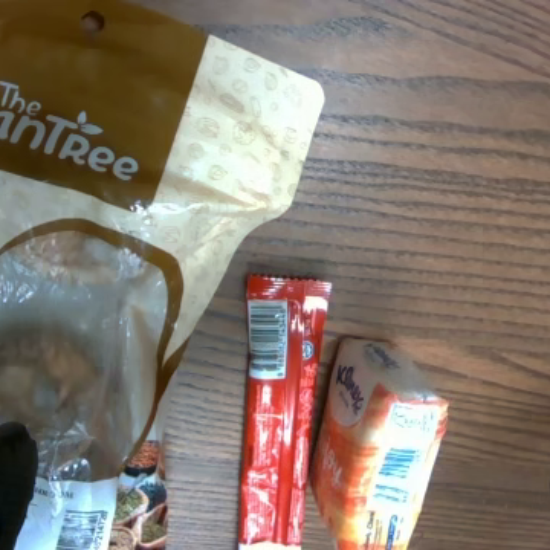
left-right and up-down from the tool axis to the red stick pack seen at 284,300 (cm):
left by 0.1, then down by 2.2
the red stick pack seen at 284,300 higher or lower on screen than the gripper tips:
higher
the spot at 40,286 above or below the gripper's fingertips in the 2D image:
above
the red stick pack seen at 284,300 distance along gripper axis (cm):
10.1
